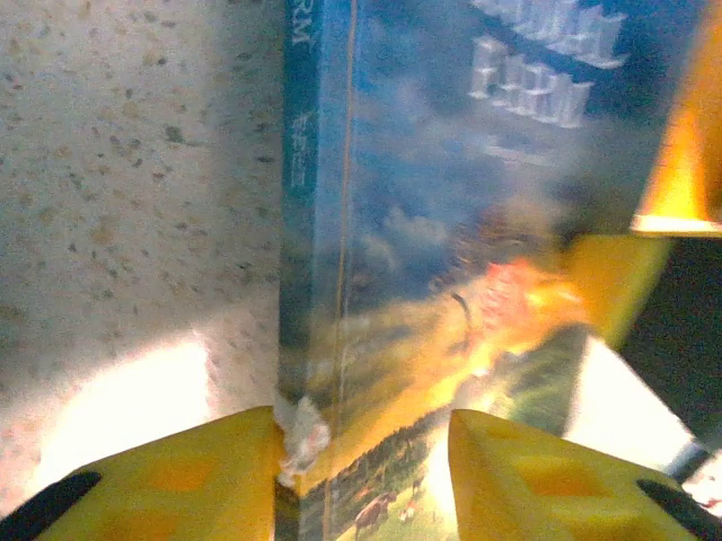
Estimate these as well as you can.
Query: The surface at 255,116 is how far from the camera? [cm] Return JSON.
Result: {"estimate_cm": 10.2}
Query: whether the surface at 130,139 is farther from the viewer than the surface at 643,163
Return JSON.
Result: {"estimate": false}
Query: Less than 4 cm from the camera: is that where the surface at 151,195 is? Return JSON.
Result: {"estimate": false}
Query: What depth does the camera see the surface at 671,342 at? [cm] Return JSON.
Result: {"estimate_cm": 11.4}
